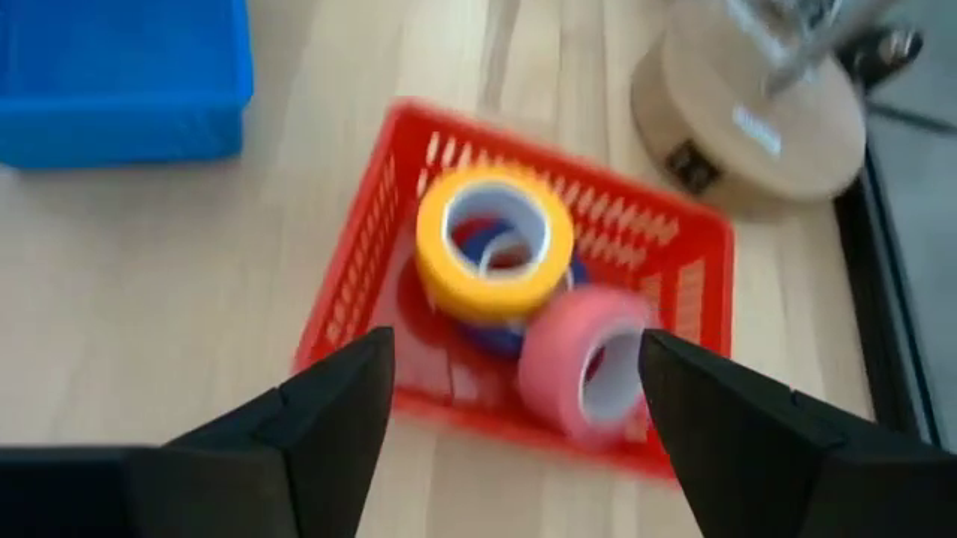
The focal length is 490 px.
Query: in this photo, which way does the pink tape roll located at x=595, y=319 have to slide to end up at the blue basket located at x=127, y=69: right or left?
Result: Left.
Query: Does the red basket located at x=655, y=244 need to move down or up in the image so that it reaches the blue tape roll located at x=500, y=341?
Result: Down.
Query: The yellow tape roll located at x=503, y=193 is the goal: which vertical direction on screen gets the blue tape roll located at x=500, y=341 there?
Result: Up.
